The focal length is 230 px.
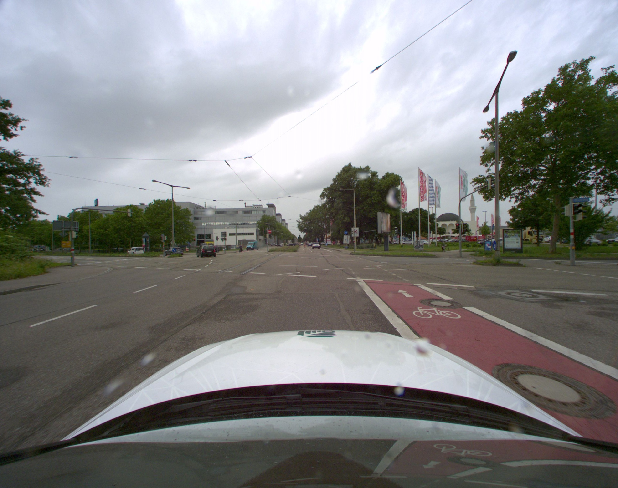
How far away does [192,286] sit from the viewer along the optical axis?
8604mm

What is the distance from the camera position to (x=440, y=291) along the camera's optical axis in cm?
687

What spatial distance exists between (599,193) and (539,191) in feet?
12.9

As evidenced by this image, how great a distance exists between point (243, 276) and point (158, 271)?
23.4 feet

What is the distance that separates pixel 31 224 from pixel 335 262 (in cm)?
3608

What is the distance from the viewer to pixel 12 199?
2532 cm

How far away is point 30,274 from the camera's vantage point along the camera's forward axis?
1294 centimetres

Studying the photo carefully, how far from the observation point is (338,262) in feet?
57.5

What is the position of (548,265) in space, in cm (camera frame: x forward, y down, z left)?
(1205, 119, -1227)

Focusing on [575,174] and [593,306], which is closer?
[593,306]

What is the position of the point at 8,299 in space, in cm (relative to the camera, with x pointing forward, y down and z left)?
(732, 179, 965)

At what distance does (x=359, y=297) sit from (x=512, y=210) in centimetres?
3784

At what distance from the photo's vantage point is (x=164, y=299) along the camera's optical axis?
21.7 feet

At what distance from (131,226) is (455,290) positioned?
74651mm

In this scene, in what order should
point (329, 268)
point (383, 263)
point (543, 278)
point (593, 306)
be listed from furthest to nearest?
point (383, 263), point (329, 268), point (543, 278), point (593, 306)

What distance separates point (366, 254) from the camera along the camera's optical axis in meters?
26.6

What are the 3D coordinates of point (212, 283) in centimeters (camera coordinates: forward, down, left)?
(902, 159, 393)

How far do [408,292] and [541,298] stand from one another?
3136mm

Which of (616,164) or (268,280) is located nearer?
(268,280)

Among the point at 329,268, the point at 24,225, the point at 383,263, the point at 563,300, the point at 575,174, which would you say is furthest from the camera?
the point at 24,225

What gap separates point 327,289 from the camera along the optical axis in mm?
7579

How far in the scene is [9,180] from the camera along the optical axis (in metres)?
25.8

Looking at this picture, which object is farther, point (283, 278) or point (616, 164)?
point (616, 164)
